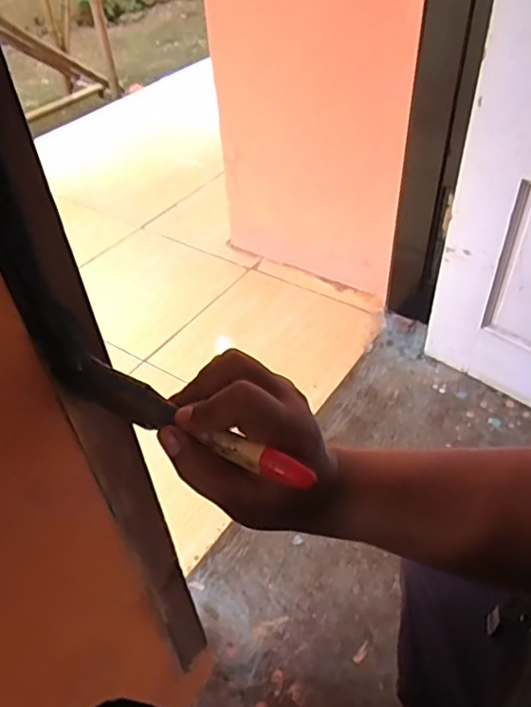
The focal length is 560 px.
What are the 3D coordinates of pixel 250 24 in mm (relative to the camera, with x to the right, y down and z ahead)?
(-29, -648, 1111)

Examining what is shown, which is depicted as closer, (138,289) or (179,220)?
(138,289)

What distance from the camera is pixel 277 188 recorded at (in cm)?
125.1

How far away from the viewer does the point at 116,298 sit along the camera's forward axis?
50.49 inches

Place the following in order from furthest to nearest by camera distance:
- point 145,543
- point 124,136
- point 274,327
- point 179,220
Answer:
point 124,136, point 179,220, point 274,327, point 145,543

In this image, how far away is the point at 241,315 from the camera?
1.296 m

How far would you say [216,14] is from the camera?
1140mm

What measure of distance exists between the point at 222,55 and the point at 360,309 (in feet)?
2.021

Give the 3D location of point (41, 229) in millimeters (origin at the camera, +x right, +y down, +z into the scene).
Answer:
(-114, -63, 286)

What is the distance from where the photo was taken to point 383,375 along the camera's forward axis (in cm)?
112.0

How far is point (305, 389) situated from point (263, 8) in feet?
2.440

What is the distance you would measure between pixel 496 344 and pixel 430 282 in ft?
0.559

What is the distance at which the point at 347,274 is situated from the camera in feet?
4.299

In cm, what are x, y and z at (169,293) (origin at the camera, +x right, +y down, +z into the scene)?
(-22.9, -14.3, 134.1)

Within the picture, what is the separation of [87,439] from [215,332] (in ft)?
2.864

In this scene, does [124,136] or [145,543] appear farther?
[124,136]

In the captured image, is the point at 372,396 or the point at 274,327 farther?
the point at 274,327

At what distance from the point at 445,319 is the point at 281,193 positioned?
46.1 cm

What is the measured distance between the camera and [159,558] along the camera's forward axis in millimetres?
519

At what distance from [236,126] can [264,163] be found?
0.339ft

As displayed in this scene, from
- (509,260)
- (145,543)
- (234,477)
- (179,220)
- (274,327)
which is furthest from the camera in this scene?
(179,220)

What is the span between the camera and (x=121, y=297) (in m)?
1.292

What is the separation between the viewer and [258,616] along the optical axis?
82.2 cm
